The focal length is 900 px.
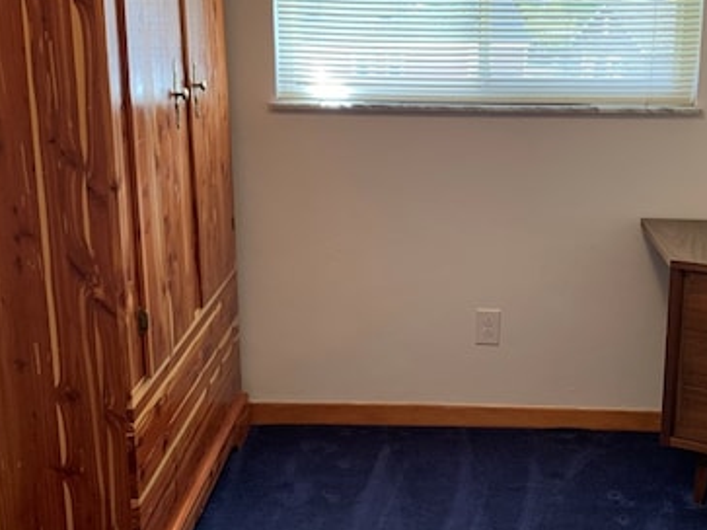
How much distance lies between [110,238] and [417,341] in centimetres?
133

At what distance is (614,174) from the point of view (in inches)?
107

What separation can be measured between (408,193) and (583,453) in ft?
3.26

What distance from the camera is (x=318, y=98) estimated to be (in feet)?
9.18

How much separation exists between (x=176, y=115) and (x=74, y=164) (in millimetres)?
407

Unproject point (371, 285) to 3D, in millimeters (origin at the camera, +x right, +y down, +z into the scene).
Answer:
(60, 65, 2954)

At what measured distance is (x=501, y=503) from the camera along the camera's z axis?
8.53 feet

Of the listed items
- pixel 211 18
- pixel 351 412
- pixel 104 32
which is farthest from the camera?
pixel 351 412

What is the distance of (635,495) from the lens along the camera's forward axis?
2605mm

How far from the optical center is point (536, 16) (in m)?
2.64

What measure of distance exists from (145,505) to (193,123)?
0.94 m

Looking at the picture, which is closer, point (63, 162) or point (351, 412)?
point (63, 162)

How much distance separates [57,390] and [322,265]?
109cm

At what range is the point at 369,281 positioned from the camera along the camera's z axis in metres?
2.95

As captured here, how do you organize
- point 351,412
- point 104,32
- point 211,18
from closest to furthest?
1. point 104,32
2. point 211,18
3. point 351,412

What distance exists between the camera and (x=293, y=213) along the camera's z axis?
291 cm

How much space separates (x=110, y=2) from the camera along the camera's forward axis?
1801 millimetres

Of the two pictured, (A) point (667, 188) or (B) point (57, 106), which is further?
(A) point (667, 188)

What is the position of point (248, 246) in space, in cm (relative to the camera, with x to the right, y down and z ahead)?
(-33, -6, 296)

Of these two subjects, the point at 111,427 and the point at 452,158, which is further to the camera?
the point at 452,158

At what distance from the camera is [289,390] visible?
3.09 metres

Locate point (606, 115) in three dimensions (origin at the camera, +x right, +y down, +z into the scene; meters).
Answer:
(0.78, -0.46, 2.67)

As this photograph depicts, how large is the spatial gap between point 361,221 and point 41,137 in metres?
1.22
